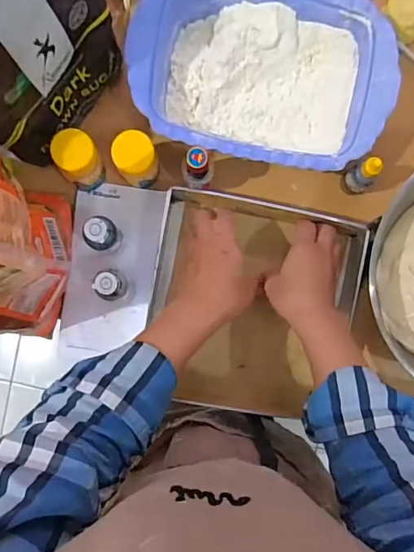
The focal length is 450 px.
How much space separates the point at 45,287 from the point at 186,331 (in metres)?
0.16

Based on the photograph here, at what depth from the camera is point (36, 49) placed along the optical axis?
44.4 cm

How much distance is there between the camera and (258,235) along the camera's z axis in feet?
1.76

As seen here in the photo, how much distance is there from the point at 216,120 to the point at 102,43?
5.41 inches

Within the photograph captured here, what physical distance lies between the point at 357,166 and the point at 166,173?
0.22m

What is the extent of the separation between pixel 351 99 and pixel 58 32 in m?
0.30

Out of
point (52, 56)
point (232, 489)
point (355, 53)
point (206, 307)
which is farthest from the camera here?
point (355, 53)

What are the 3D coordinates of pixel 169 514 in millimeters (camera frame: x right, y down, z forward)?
(-21, 133, 236)

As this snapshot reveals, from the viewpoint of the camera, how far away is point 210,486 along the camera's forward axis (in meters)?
0.28

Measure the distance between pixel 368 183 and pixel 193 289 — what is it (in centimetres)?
22.9

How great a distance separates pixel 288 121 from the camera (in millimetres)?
541

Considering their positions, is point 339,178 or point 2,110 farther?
point 339,178

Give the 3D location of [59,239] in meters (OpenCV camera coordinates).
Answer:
(-0.157, -0.036, 0.497)

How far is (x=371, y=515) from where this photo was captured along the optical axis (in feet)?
1.05

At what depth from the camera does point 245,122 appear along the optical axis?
0.54 meters

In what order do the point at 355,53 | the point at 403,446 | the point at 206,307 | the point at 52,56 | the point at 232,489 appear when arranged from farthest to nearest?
the point at 355,53, the point at 52,56, the point at 206,307, the point at 403,446, the point at 232,489

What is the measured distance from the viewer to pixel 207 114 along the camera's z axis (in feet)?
1.77

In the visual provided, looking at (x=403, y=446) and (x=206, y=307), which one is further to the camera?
(x=206, y=307)

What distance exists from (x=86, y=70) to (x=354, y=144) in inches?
11.42

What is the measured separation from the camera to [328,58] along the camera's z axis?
1.762 feet

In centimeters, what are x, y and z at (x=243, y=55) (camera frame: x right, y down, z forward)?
(4.0, -23.0, 52.6)

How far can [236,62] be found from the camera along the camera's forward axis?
1.728 ft

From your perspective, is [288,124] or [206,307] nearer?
[206,307]
